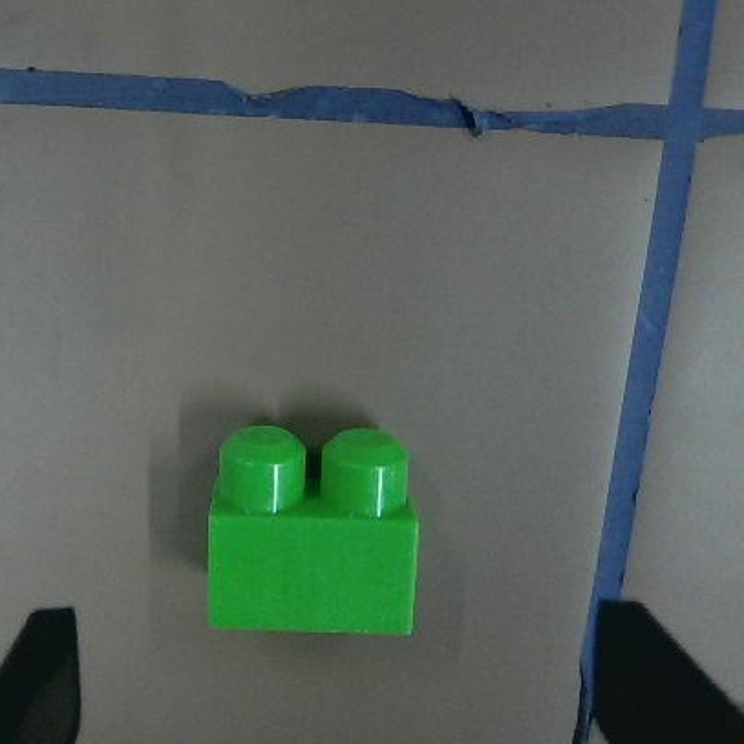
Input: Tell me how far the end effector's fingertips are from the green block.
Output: About 0.094 metres from the green block.
